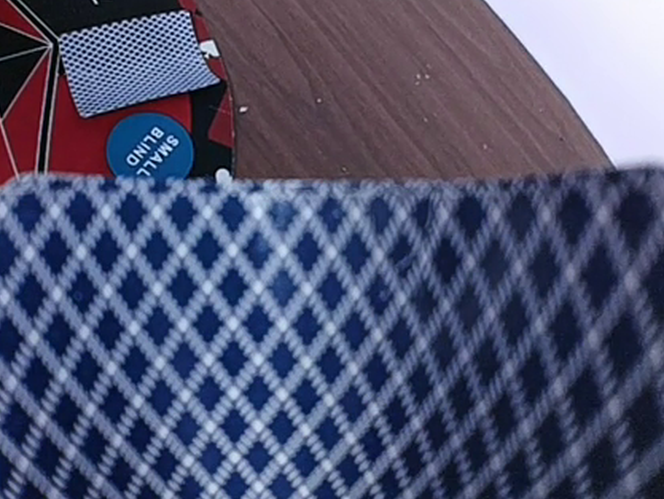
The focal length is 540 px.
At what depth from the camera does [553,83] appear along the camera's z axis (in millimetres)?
469

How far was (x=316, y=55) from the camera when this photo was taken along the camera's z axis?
35.4cm

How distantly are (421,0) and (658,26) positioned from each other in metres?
0.208

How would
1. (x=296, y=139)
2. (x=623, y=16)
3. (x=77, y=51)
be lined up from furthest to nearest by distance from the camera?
(x=623, y=16)
(x=296, y=139)
(x=77, y=51)

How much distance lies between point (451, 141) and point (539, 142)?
0.099m

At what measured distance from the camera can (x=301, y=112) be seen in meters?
0.336

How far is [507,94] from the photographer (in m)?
0.430

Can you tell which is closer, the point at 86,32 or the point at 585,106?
the point at 86,32

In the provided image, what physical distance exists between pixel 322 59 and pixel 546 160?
20.8 cm

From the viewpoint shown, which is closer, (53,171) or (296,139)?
(53,171)

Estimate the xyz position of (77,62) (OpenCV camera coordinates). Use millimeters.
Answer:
(-145, -107, 274)

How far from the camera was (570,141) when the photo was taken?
45.3 centimetres

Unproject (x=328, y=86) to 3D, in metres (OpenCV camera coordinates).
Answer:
(-0.001, -0.108, 0.350)

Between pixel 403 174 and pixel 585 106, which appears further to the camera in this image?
pixel 585 106

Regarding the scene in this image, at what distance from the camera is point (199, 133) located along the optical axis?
0.296m

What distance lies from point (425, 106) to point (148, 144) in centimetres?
20.4

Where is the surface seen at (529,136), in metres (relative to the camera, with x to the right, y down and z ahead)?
(0.166, -0.092, 0.426)

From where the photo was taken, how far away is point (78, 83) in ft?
0.896

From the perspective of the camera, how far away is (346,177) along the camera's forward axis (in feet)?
1.099

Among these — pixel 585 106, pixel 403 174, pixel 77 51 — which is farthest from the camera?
pixel 585 106

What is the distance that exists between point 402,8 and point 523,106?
132 mm

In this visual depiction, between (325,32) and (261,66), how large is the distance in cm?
6.2

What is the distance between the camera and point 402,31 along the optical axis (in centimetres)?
39.8
